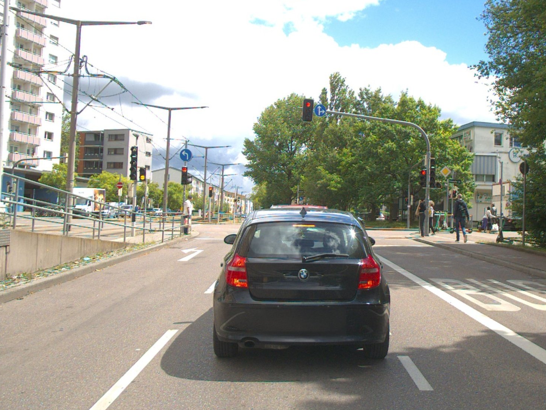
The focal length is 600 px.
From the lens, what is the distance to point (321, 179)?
7101cm

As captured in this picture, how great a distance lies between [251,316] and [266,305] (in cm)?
20

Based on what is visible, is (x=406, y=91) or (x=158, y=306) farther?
(x=406, y=91)

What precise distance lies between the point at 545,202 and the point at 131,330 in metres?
17.5

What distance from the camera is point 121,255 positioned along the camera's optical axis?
15.8 meters

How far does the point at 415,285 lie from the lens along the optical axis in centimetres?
1133

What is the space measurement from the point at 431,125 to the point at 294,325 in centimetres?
5266

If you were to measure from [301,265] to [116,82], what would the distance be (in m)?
26.2

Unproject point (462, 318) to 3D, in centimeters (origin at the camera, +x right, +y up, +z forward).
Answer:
(255, -146, 797)

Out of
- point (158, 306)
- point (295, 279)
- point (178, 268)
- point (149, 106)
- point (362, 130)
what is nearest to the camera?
point (295, 279)

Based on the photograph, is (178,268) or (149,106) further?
(149,106)

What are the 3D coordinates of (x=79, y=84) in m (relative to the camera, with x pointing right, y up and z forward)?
(-9.19, 5.45, 29.18)

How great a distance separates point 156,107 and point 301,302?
164 ft

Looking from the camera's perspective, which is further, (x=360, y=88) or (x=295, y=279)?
(x=360, y=88)

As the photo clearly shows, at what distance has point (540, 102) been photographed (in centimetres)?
1443

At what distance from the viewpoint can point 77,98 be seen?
2910 centimetres

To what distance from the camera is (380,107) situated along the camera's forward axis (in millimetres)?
67640

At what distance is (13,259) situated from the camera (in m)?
10.6

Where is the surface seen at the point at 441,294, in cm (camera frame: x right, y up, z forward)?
(287, -146, 1014)

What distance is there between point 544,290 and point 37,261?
937cm

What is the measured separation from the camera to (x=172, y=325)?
756cm

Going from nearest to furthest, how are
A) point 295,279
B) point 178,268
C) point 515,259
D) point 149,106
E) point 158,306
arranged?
point 295,279 → point 158,306 → point 178,268 → point 515,259 → point 149,106

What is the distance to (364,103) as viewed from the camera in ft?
236
